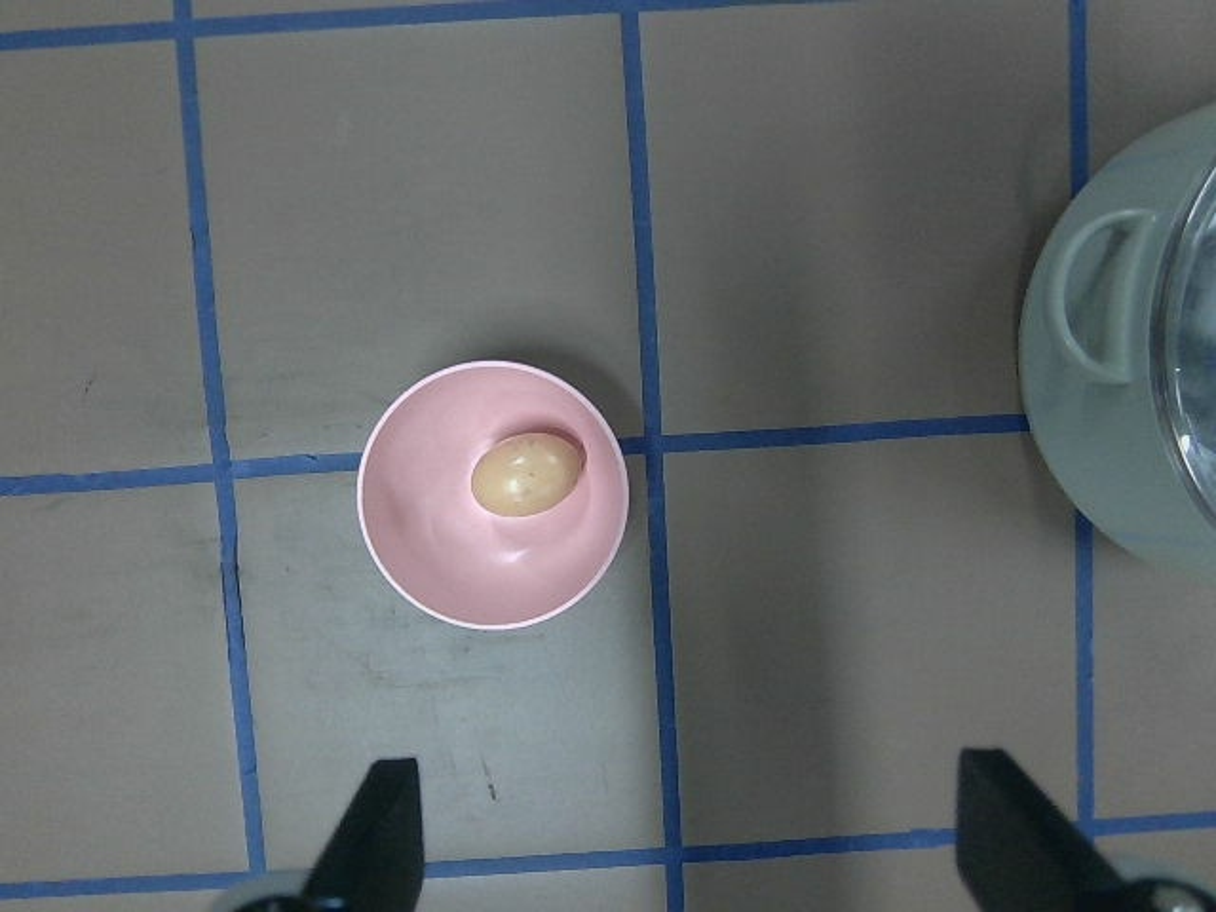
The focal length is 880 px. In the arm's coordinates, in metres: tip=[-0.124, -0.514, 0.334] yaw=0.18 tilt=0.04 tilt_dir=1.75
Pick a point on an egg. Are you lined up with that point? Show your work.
Egg: at (525, 475)
Spot straight below the gripper: (635, 523)
Gap right in the image: about -0.059 m
Gap up in the image: about 0.030 m
Image right, in the arm's axes = (cos(yaw), sin(yaw)) = (cos(0.18), sin(0.18)) = (0.984, 0.179)
Image up, in the arm's axes = (-sin(yaw), cos(yaw)) = (-0.179, 0.984)
Move = gap right * image right + gap up * image up = -0.059 * (0.984, 0.179) + 0.030 * (-0.179, 0.984) = (-0.063, 0.019) m
Goal = tip + move = (-0.124, -0.514) + (-0.063, 0.019) = (-0.187, -0.495) m
Length of the move = sqrt((-0.063)^2 + 0.019^2) = 0.066 m
Lined up (within 0.02 m)? 0.066 >= 0.02, so no
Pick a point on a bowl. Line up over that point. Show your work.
Bowl: at (483, 570)
Spot straight below the gripper: (635, 523)
Gap right in the image: about -0.084 m
Gap up in the image: about -0.023 m
Image right, in the arm's axes = (cos(yaw), sin(yaw)) = (cos(0.18), sin(0.18)) = (0.984, 0.179)
Image up, in the arm's axes = (-sin(yaw), cos(yaw)) = (-0.179, 0.984)
Move = gap right * image right + gap up * image up = -0.084 * (0.984, 0.179) + (-0.023) * (-0.179, 0.984) = (-0.079, -0.038) m
Goal = tip + move = (-0.124, -0.514) + (-0.079, -0.038) = (-0.203, -0.552) m
Length of the move = sqrt((-0.079)^2 + (-0.038)^2) = 0.088 m
Already lined up (within 0.02 m)? 0.088 >= 0.02, so no
